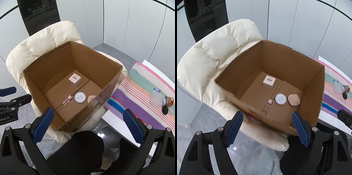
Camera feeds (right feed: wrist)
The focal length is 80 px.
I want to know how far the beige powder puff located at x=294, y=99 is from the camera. Approximately 0.395 m
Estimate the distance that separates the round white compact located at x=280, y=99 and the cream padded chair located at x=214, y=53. Approximately 0.380 m
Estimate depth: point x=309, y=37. Approximately 0.909 m
